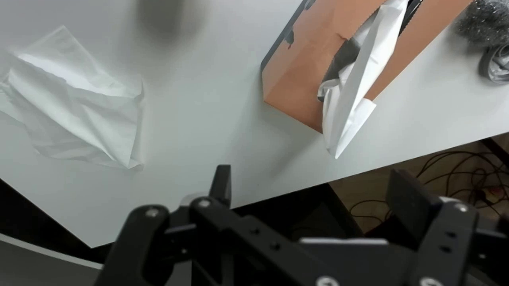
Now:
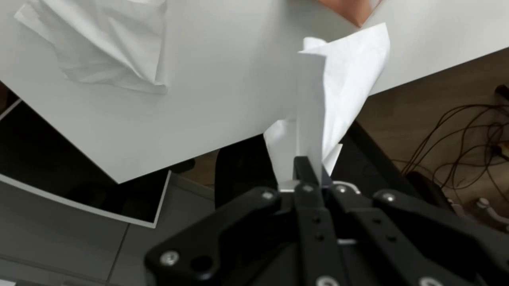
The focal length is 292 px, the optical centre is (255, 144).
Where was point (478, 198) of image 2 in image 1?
hidden
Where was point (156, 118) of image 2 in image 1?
[131, 191]
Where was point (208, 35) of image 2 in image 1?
[185, 120]
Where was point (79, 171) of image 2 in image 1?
hidden
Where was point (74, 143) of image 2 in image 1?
[44, 211]
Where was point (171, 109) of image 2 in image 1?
[148, 182]
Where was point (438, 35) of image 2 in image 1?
[415, 126]
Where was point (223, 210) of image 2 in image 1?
on the gripper
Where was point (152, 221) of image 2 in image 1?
hidden
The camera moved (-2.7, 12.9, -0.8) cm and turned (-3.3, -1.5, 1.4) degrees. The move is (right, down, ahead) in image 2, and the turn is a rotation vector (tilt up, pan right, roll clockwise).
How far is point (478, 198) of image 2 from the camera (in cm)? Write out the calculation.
In image 1: hidden, so can't triangulate
Depth by eye: about 196.6 cm
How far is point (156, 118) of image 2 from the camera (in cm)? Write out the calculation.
In image 1: (131, 191)
Lens distortion: small
Corrected for the turn = (131, 191) rotated by (3.3, 1.5, -1.4) degrees = (142, 176)
Disparity in y = 176 - 118 = 58 px
Pixels from centre = 176 - 144 = 32 px
Depth = (focal length * move down - pixels from centre * move ahead) / disparity = (292 * 12.9 - 32 * (-0.8)) / 58 = (3766.8 - (-25.6)) / 58 = 3792.4 / 58 = 65.4 cm
